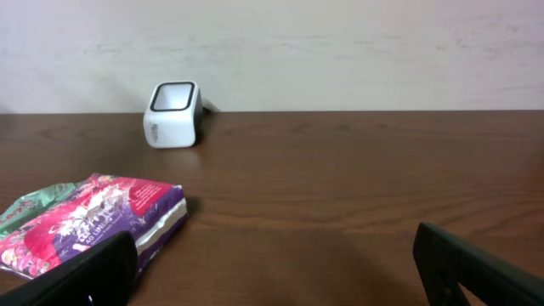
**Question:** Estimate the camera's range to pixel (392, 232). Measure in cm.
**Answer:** 30.5 cm

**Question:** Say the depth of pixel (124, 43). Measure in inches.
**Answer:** 22.0 in

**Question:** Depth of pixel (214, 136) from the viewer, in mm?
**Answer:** 520 mm

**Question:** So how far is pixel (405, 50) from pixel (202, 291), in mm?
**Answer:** 525 mm

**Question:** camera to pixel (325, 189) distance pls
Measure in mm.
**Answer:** 375 mm

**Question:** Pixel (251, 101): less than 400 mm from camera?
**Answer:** no

